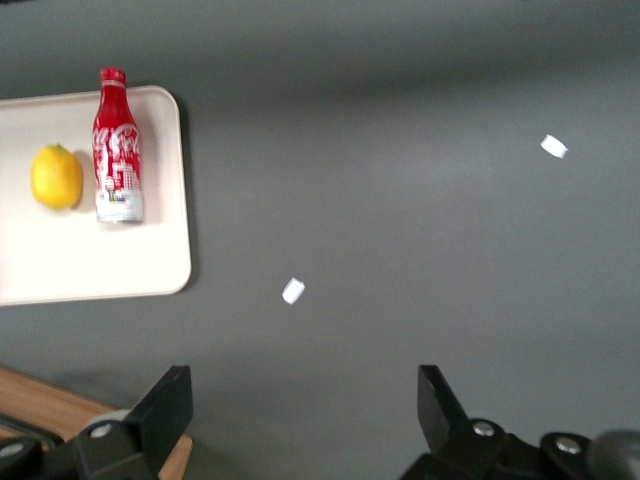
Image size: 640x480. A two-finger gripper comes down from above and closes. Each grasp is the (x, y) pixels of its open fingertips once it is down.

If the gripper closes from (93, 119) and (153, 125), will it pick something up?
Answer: Yes

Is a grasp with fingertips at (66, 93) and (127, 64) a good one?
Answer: No

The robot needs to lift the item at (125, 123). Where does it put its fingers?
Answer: [[89, 161], [155, 151]]

